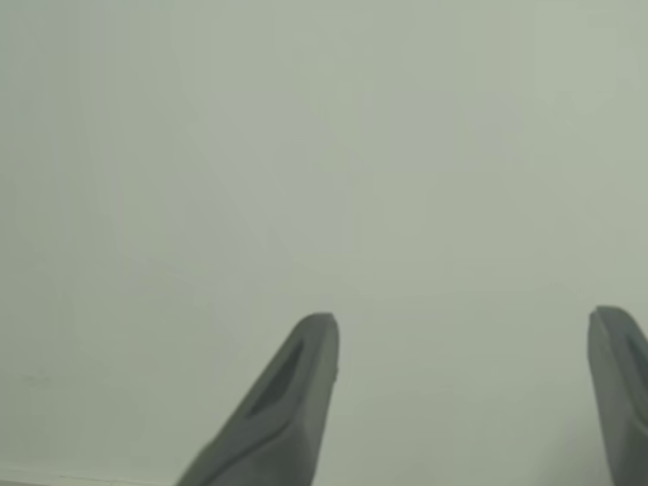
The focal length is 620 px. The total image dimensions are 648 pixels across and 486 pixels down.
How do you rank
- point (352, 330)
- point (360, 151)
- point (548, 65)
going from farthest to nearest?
1. point (352, 330)
2. point (360, 151)
3. point (548, 65)

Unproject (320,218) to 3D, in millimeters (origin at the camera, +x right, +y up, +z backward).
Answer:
(-2, 21, -547)

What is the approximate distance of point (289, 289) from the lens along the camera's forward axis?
0.586 metres

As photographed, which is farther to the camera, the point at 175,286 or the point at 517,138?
the point at 175,286

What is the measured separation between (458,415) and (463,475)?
8.0 cm

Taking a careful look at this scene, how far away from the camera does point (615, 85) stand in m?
0.430

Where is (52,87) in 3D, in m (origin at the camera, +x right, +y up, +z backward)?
(-0.217, 0.126, -0.565)

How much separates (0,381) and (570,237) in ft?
2.028

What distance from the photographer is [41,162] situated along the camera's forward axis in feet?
1.969

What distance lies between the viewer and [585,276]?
498 millimetres

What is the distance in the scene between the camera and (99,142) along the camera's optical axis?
1.888 feet

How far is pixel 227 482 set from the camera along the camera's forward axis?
0.078 m

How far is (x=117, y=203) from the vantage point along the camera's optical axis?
0.597m

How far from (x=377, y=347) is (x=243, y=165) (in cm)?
20.3

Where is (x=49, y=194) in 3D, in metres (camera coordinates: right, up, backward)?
(-0.238, 0.042, -0.612)

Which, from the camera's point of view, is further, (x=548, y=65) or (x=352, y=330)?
(x=352, y=330)

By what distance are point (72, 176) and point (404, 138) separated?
297mm

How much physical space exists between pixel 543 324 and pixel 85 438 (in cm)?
52.4

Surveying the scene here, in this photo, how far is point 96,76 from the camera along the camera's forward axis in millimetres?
550

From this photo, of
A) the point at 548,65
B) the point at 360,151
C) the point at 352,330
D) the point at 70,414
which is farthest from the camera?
the point at 70,414

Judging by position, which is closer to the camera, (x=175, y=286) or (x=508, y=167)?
(x=508, y=167)

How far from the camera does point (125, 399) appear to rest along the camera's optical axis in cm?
70.3

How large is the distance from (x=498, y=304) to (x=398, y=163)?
15.2cm
